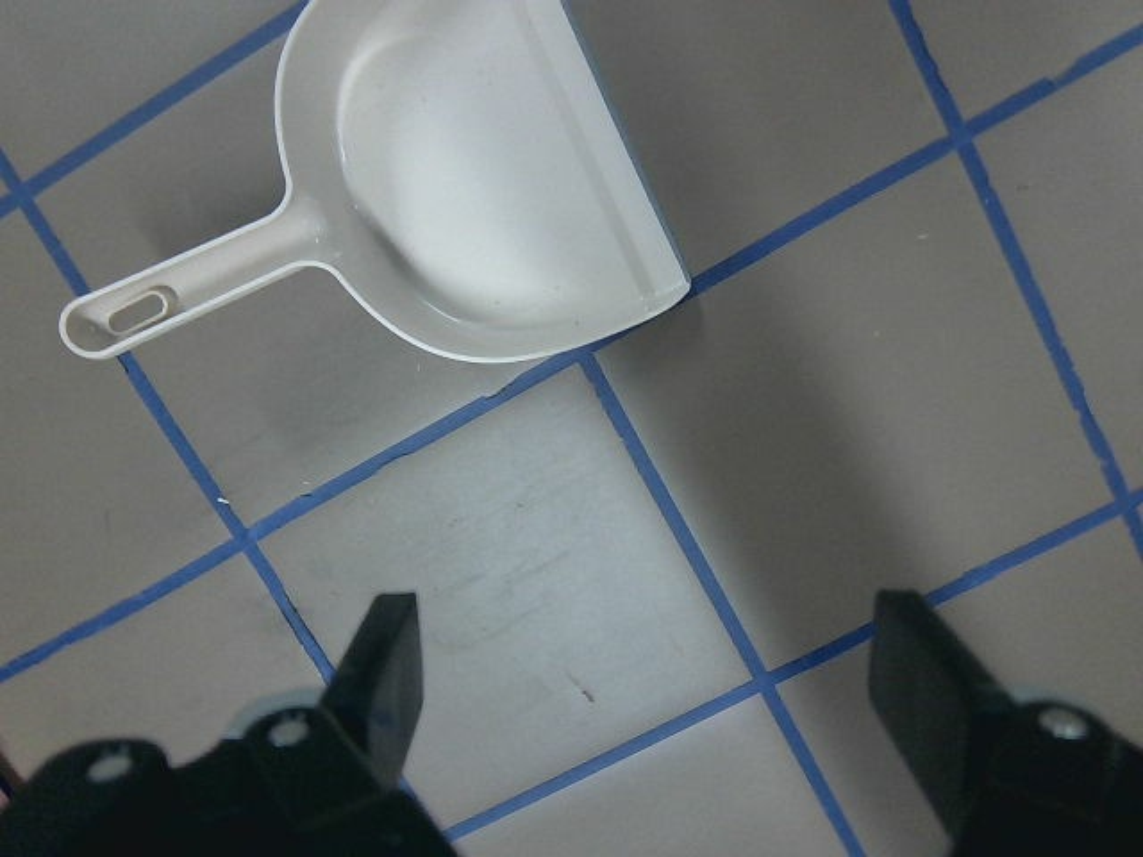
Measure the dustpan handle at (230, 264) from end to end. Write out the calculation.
True size ≈ 15.6 cm
Edge pixels: (65, 341), (322, 223)
Size in the image = √((322 - 65)² + (341 - 223)²) = 283 px
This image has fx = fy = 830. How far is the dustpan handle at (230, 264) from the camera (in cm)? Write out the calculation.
Depth = focal length · true size / size in the image = 830 · 15.6 / 283 = 45.8 cm
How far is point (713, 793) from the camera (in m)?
0.511
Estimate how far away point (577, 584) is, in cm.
50.4
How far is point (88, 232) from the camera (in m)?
0.499
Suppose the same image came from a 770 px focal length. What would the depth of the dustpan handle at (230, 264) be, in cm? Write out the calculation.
Depth = focal length · true size / size in the image = 770 · 15.6 / 283 = 42.4 cm
